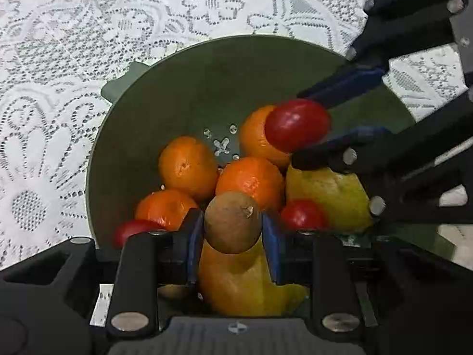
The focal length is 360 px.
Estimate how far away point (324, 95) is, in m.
0.181
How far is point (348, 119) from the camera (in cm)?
24.4
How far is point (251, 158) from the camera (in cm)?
23.3
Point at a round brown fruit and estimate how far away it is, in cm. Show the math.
Location: (233, 219)
Endpoints: (232, 190), (232, 254)
Apparent span = 254 - 190 = 64 px
True span ≈ 2.7 cm
Distance = focal length * true span / apparent span = 360 * 2.7 / 64 = 15.2 cm
